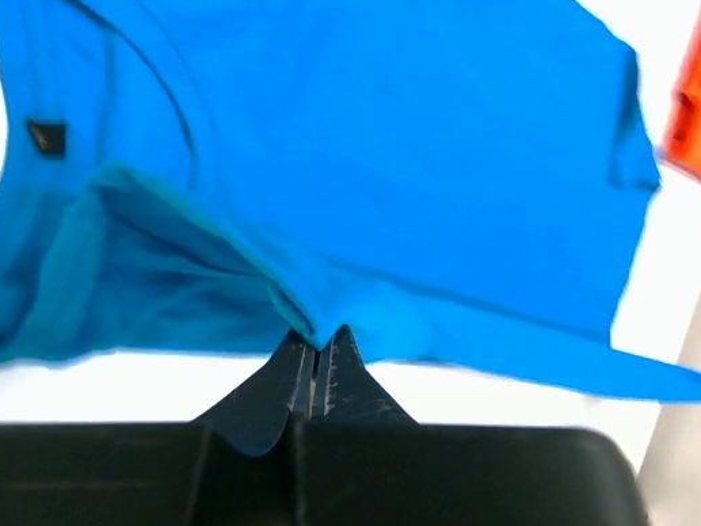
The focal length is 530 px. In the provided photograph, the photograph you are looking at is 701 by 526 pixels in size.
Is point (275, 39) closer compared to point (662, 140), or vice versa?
point (275, 39)

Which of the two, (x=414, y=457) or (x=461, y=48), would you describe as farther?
(x=461, y=48)

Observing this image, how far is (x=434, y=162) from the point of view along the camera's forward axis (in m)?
0.39

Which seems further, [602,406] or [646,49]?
[602,406]

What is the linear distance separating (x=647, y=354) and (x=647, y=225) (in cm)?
19.4

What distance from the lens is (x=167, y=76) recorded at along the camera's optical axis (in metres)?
0.27

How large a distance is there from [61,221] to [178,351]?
0.09 m

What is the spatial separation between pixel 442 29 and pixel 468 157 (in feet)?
0.31

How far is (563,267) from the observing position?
52.5cm

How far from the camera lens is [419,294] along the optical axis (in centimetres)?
41.5

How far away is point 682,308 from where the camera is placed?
0.73 m

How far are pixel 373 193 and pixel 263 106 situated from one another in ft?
0.32

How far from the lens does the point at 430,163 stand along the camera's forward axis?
1.276 ft

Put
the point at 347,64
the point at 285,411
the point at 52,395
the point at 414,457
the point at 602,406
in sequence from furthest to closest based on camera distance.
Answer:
the point at 602,406, the point at 347,64, the point at 52,395, the point at 285,411, the point at 414,457

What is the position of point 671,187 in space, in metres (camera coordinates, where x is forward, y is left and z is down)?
(0.624, -0.376, -0.088)

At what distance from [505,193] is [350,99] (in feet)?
0.57

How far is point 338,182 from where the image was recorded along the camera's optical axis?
0.34 metres

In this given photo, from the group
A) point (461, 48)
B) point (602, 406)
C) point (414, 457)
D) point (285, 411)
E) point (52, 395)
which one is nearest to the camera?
point (414, 457)

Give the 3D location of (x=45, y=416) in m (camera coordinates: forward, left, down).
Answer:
(0.274, 0.161, 0.081)

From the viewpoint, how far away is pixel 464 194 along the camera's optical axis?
0.42 metres

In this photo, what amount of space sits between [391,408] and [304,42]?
270mm

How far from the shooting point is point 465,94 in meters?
0.39

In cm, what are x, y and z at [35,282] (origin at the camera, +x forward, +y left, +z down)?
(25.4, 15.3, 1.0)
